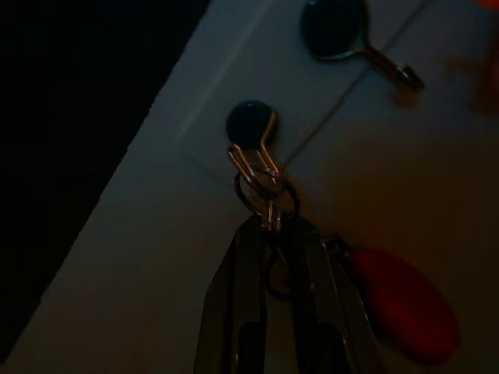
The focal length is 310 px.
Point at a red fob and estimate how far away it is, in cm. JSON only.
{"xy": [401, 302], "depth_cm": 8.7}
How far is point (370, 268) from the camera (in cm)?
9.4
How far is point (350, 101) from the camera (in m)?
0.102
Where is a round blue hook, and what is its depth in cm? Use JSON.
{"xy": [251, 125], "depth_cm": 11.0}
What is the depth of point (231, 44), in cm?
10.7
